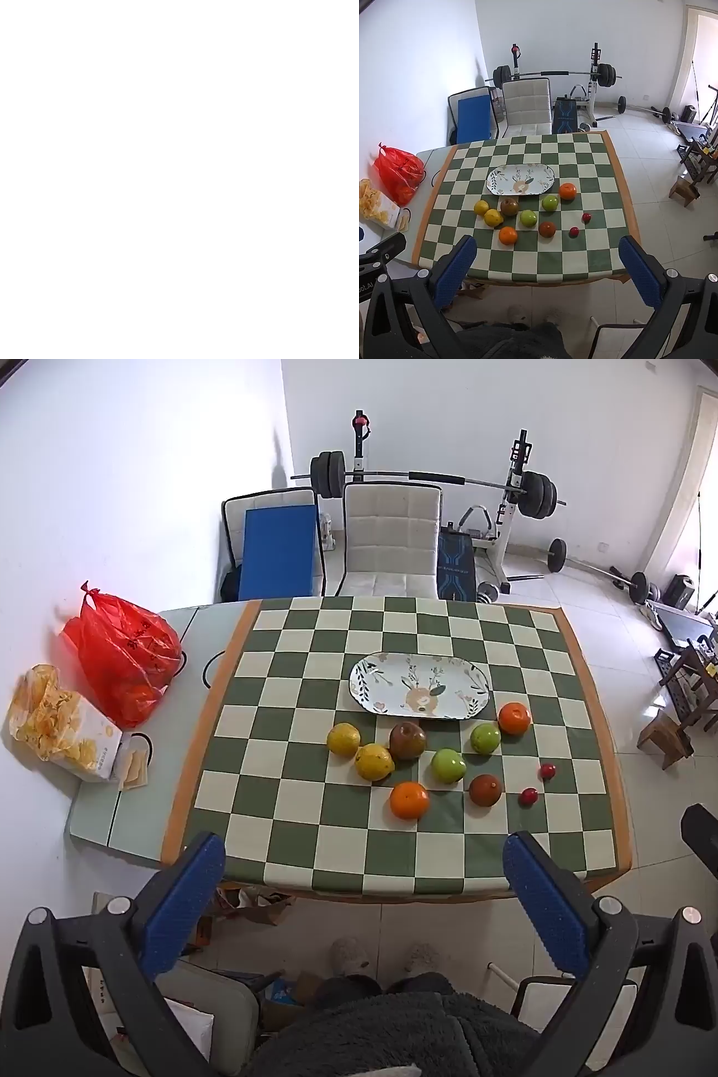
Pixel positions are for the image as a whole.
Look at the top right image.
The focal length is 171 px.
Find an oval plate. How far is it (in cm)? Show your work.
Position in the image: (520, 180)
Opposite edges: (486, 181), (555, 178)
Size in the image = sqrt((555 - 486)^2 + (181 - 178)^2) = 69 px
Real size ≈ 27.7 cm
Depth = focal length * real size / size in the image = 171 * 27.7 / 69 = 68.6 cm
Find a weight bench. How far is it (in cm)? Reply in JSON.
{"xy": [565, 116], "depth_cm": 190.6}
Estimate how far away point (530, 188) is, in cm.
65.0
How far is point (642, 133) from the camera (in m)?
2.008
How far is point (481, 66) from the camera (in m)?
1.722
